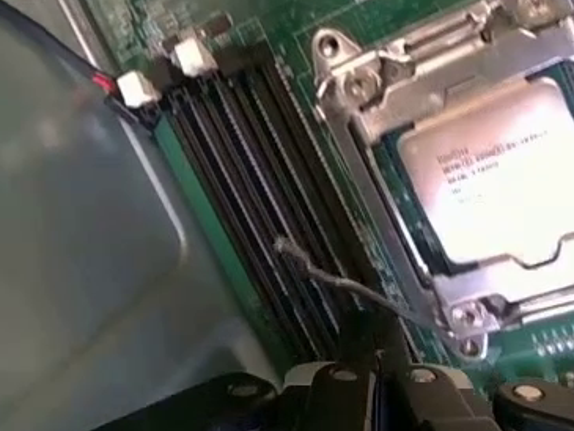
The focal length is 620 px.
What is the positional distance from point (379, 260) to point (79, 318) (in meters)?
0.08

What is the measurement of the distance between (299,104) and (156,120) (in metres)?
0.04

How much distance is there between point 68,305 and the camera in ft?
0.49

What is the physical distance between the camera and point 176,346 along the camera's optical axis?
17.8 centimetres

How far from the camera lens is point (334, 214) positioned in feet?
0.59

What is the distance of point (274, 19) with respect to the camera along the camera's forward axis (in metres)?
0.17

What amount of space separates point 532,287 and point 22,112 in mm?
138

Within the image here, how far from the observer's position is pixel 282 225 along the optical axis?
0.18 meters

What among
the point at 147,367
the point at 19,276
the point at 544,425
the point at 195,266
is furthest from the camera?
the point at 195,266

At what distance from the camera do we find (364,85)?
0.16m

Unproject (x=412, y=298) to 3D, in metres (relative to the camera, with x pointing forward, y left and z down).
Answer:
(0.180, -0.037, 0.024)

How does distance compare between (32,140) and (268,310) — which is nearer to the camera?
(32,140)

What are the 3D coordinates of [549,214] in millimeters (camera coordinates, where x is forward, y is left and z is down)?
(152, -66, 0)

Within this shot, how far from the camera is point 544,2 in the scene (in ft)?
0.44

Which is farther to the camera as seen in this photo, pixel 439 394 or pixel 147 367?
pixel 147 367

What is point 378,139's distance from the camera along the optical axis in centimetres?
16.1

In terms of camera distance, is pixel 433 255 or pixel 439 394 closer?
pixel 439 394

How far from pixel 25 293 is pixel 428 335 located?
0.361 feet

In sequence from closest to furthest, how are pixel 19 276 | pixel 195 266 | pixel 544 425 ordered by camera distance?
pixel 544 425, pixel 19 276, pixel 195 266

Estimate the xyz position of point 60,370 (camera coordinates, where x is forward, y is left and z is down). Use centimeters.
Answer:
(14.4, 5.0, 3.4)

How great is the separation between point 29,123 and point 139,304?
0.06 m

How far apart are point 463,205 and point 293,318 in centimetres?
6.8

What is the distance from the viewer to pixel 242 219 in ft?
0.62
